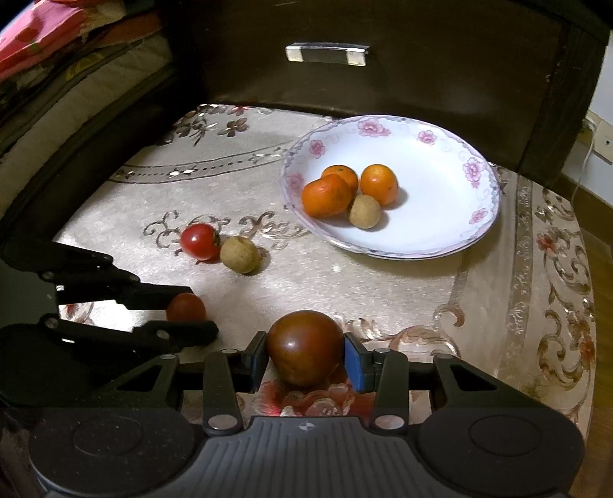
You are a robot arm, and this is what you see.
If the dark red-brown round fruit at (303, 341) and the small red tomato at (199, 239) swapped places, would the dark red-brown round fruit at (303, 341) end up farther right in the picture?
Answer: No
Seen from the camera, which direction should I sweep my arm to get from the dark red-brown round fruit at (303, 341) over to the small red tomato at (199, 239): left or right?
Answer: Left
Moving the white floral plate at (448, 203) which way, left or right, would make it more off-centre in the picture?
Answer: Right
